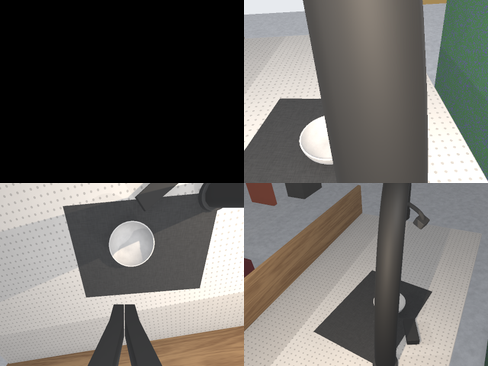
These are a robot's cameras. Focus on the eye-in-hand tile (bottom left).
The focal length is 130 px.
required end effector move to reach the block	right 78mm; up 124mm; forward 310mm
